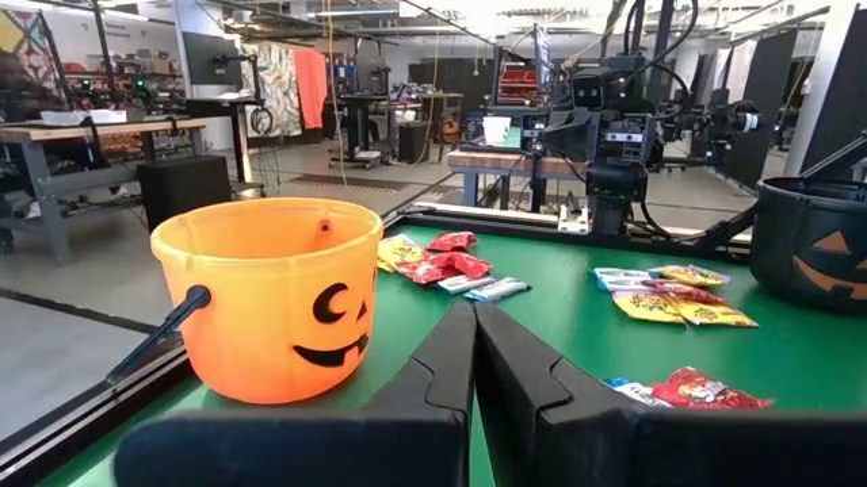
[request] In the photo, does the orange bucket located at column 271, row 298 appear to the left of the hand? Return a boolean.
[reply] true
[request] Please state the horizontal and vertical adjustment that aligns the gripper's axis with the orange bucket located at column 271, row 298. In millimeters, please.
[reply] left 119; down 75
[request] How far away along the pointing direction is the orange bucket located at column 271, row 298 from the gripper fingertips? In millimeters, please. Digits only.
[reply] 163
